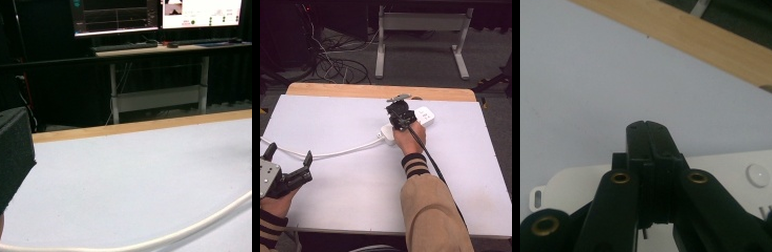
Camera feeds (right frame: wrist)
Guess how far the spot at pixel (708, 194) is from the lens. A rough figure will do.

approx. 65 mm

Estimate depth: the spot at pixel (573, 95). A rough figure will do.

approx. 197 mm

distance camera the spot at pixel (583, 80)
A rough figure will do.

approx. 208 mm

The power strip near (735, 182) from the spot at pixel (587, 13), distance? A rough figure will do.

approx. 233 mm

